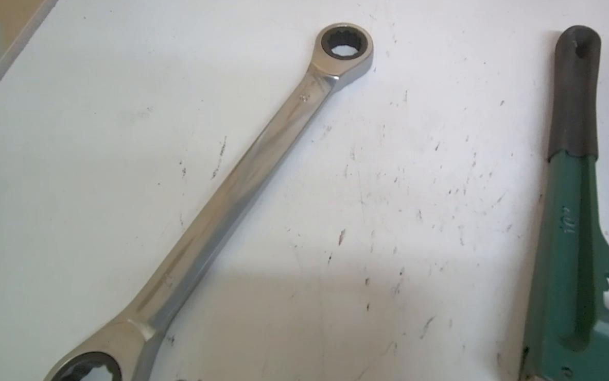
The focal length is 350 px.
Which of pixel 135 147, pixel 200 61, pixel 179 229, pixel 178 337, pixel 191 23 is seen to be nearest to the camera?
pixel 178 337

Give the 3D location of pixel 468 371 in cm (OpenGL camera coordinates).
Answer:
(7.0, -7.3, -13.4)

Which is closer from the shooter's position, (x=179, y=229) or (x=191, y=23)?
(x=179, y=229)

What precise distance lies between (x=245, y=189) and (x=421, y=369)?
115mm

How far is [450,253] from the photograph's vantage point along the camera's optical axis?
0.159 m

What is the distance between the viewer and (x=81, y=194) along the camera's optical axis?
0.202 metres

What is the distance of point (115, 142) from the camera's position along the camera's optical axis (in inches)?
8.58

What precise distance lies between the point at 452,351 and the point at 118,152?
0.199 meters

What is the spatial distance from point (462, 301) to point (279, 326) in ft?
0.275

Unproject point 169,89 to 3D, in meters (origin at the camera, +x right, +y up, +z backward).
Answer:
(-0.080, 0.058, -0.234)

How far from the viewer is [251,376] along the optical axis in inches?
5.76

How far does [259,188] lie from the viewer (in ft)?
0.609

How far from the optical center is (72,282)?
0.585ft

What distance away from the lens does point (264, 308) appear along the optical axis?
15.9 centimetres

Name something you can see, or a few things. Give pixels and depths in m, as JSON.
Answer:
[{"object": "silver ratchet wrench", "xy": [218, 216], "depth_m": 0.174}, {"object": "green pipe wrench", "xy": [570, 244], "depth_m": 0.138}]

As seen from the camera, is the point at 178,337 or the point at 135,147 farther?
the point at 135,147

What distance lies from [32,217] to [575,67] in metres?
0.315

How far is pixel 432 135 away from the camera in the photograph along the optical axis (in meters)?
0.193
